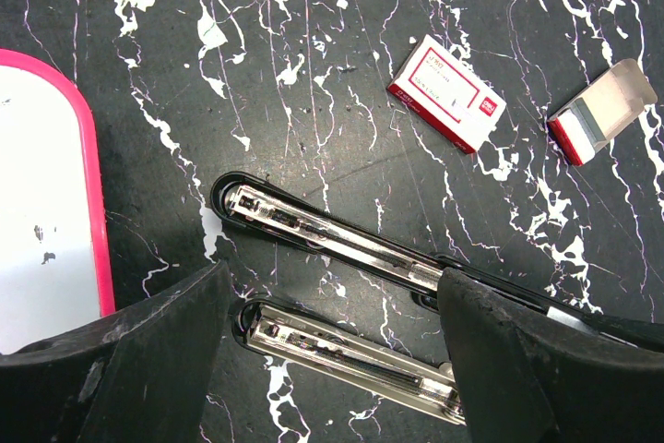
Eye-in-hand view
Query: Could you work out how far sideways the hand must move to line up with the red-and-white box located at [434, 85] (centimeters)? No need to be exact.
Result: right by 6 cm
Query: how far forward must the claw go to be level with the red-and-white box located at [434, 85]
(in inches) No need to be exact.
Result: about 5 in
